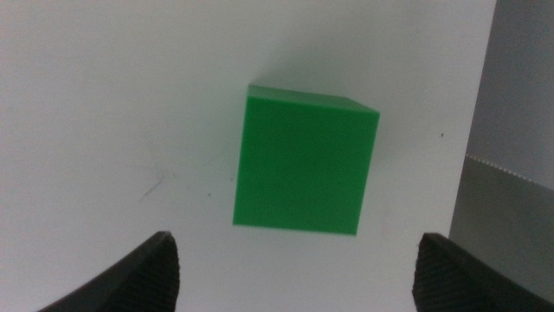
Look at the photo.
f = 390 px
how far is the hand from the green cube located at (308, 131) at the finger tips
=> 1.9 inches
